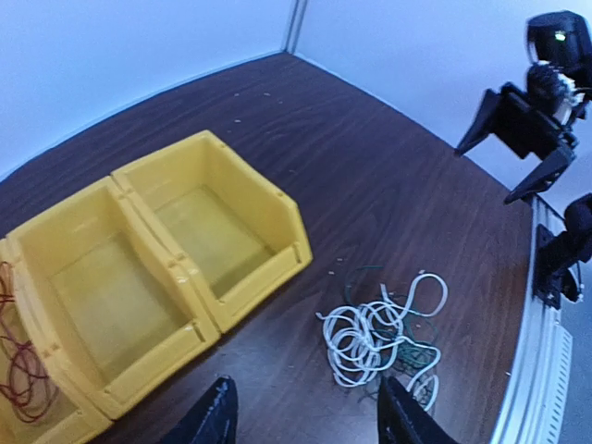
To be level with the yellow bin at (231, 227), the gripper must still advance 26 cm.
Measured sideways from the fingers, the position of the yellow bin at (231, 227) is 9 cm to the left.
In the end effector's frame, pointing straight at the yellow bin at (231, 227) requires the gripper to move down.
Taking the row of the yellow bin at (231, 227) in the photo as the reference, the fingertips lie below it.
